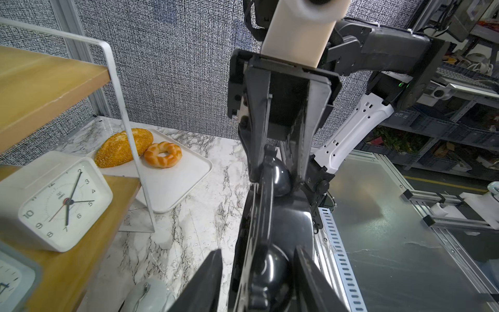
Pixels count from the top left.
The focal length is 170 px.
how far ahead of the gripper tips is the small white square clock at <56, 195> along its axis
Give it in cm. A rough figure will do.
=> 9 cm
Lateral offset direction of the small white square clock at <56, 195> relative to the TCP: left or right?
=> left
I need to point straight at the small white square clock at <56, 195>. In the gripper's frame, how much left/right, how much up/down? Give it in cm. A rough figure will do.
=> 22 cm to the left and 3 cm down
